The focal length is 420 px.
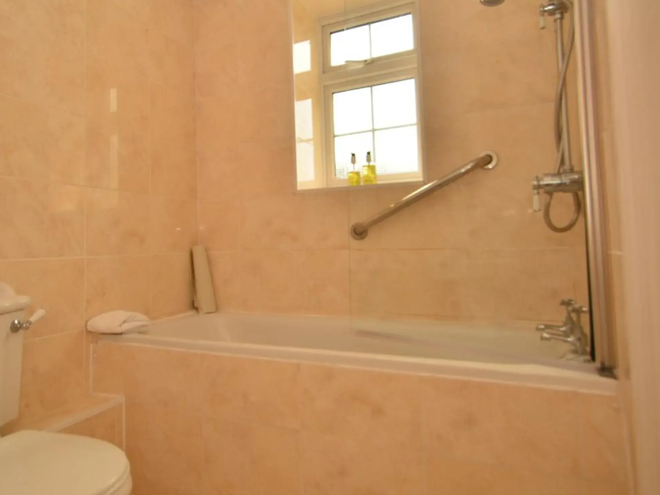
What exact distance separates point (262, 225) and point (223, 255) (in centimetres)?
30

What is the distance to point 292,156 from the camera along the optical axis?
2.18 metres

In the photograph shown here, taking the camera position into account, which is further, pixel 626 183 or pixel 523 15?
pixel 523 15

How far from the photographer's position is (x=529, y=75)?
67.7 inches

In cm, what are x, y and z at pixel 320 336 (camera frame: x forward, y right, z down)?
(199, -6, 40)

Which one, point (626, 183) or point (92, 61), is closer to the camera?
point (626, 183)

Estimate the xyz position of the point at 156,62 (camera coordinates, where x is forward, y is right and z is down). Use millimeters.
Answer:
(2051, -915, -970)

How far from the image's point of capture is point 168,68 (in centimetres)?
214

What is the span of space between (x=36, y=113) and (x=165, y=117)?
2.38 feet

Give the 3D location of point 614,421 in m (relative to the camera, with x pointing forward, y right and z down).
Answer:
(1.10, 0.66, 0.40)

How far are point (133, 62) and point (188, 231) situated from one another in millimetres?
915

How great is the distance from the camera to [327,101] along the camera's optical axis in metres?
2.06

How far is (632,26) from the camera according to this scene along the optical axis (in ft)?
2.19

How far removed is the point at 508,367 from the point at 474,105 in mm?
1097

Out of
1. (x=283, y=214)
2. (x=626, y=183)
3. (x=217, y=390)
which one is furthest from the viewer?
(x=283, y=214)

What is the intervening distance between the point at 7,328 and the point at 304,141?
1488 millimetres

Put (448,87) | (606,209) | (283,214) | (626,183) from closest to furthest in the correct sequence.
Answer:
1. (626,183)
2. (606,209)
3. (448,87)
4. (283,214)

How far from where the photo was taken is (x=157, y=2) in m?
2.05

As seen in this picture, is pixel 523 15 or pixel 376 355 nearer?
pixel 376 355

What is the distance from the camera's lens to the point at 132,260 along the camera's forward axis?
6.26 ft

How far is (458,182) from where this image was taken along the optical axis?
1.81 meters

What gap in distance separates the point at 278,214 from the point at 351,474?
4.15 ft

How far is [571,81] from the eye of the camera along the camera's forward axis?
1.37 meters
